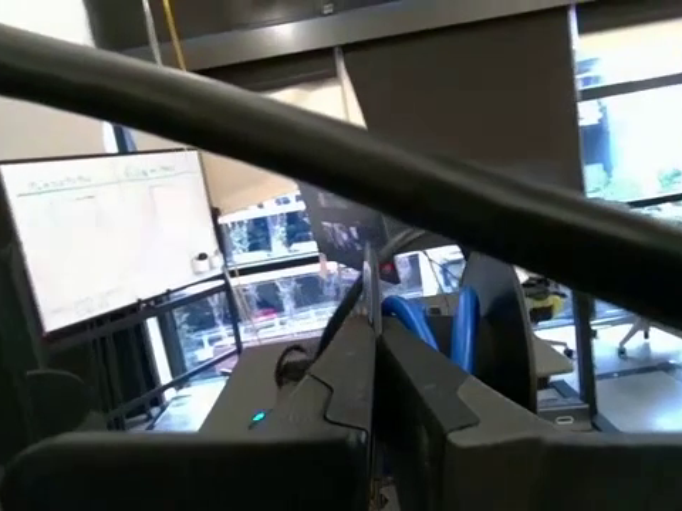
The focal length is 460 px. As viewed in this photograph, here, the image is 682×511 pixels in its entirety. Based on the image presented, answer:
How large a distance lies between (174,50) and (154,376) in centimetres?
230.6

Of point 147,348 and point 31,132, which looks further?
point 147,348

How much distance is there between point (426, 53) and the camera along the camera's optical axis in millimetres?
3332

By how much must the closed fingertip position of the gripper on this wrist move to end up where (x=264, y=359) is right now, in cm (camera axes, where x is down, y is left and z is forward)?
(29.8, 23.9, 127.2)

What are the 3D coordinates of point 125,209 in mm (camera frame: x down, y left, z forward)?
(-289, 1352, 2837)

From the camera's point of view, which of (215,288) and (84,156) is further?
(215,288)

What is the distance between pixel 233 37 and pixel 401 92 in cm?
127.1

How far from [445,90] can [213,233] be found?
6.585ft

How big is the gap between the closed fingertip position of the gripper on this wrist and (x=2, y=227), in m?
2.837

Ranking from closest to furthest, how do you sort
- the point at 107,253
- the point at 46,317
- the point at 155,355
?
the point at 46,317, the point at 107,253, the point at 155,355

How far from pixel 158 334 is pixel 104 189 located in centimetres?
105.4

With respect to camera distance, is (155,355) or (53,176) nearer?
(53,176)

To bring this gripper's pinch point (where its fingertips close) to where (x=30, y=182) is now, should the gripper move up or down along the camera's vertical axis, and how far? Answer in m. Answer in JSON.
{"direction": "up", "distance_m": 0.407}

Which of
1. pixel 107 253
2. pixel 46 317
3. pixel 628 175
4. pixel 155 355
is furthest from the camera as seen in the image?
pixel 628 175

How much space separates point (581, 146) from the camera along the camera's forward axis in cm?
343.3

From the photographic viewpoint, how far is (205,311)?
3.405 metres

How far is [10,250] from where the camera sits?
2286 millimetres

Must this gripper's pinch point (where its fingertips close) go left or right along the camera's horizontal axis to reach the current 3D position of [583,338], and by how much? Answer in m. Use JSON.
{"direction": "right", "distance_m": 1.295}

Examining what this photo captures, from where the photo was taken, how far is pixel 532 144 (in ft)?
11.185

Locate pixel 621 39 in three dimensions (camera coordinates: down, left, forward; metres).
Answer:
(-1.649, -2.133, 3.506)

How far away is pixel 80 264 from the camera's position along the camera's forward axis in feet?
8.511

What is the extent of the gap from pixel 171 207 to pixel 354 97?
1540 millimetres

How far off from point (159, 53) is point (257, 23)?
0.733 metres

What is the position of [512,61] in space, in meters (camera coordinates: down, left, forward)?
(-1.405, -1.239, 3.334)

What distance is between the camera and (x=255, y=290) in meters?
3.510

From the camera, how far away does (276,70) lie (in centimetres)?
334.5

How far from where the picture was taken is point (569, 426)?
2369 mm
